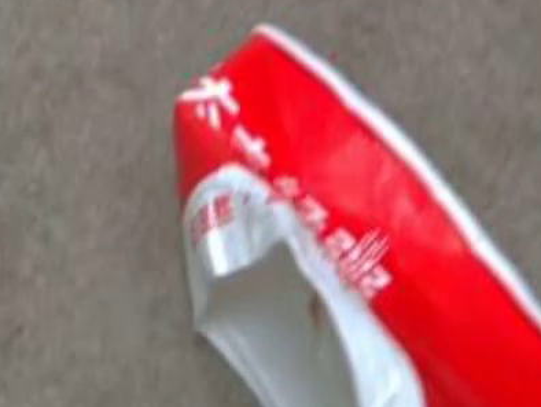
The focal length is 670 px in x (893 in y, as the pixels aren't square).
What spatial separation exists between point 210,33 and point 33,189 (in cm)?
8.8

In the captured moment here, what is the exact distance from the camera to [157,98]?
273mm

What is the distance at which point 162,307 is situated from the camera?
26.0 centimetres

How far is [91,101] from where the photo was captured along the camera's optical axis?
0.274 meters

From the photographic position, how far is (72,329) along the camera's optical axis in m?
0.259

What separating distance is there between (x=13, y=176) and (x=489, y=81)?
0.194 metres

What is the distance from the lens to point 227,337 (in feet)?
0.814

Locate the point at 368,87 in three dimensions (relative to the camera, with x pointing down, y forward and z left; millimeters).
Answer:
(-36, 271, -39)

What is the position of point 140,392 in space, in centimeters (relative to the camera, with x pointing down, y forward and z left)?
(5.3, 25.5, 4.9)

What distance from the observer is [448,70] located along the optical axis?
27.0cm

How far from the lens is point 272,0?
0.913ft

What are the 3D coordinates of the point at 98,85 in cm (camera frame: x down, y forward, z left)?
(-3.7, 27.5, 7.3)

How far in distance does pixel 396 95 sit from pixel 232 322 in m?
0.093

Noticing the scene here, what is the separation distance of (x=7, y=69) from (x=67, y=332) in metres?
0.090

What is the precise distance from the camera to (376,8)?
27.6 centimetres

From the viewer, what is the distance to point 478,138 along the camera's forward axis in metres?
0.266
